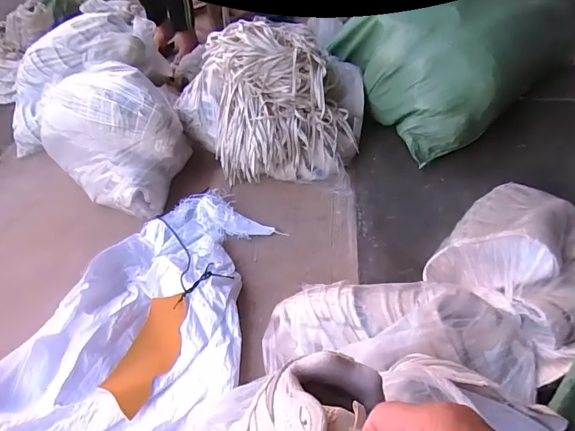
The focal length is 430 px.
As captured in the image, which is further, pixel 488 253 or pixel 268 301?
pixel 268 301

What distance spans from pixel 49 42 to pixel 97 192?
58.8cm

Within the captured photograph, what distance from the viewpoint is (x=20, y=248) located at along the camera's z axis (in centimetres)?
112.1

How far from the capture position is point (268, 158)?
1.138 metres

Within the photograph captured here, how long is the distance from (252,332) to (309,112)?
0.625 meters

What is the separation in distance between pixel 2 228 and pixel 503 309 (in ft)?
4.060

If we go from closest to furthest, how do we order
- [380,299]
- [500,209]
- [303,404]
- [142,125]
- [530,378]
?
1. [303,404]
2. [530,378]
3. [380,299]
4. [500,209]
5. [142,125]

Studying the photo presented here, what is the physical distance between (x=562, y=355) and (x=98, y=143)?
3.798 feet

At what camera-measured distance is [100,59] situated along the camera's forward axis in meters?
1.395

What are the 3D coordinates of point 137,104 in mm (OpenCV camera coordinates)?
(-394, -290, 1119)

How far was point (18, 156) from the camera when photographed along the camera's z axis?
1462 mm

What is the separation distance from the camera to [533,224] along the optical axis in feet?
2.444

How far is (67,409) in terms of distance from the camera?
30.18 inches

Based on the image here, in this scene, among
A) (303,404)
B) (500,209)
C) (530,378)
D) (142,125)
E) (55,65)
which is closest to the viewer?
(303,404)

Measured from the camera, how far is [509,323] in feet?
2.212

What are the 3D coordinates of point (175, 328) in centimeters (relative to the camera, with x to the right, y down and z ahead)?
(-22.2, 22.5, 84.8)

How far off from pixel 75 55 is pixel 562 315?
1.491 metres

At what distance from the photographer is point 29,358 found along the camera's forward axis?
0.840 meters

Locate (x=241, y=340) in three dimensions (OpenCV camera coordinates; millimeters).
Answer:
(-91, 247, 843)

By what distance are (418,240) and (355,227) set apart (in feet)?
0.582

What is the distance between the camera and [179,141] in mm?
1172

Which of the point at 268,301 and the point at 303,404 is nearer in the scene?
the point at 303,404

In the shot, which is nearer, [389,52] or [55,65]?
[389,52]
